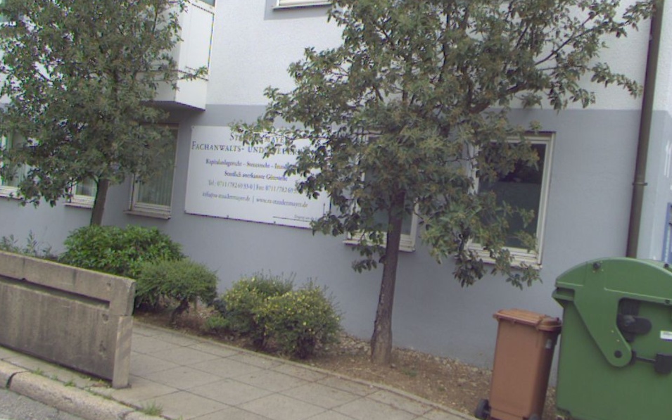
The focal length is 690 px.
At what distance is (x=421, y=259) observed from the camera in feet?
26.0

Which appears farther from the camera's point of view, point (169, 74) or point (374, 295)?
point (169, 74)

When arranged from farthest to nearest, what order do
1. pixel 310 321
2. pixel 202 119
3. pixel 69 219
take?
1. pixel 69 219
2. pixel 202 119
3. pixel 310 321

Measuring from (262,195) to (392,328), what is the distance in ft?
10.2

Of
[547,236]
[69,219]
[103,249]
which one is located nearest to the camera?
[547,236]

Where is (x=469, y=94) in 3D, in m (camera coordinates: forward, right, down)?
(6.74, 1.30, -1.08)

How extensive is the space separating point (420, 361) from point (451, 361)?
413 mm

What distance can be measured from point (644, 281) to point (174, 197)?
7077 mm

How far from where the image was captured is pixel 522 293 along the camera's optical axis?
23.8 feet

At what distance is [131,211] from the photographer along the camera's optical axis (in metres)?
10.8

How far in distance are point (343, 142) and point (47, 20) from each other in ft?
13.5

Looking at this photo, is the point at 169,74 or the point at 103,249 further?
the point at 169,74

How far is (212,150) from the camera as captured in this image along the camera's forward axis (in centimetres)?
978

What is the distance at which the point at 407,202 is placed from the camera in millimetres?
6484

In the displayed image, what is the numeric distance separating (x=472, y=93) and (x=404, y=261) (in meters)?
2.37

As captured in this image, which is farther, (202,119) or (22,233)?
(22,233)

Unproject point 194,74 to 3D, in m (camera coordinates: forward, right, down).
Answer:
(9.65, -1.93, -1.78)

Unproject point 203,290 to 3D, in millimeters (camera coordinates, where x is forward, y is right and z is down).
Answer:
(7310, -1380, 810)

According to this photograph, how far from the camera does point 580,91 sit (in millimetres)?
5979

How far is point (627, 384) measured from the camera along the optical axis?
4843 mm

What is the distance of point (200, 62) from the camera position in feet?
32.1

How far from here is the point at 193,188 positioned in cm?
999

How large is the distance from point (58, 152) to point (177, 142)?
6.12 ft
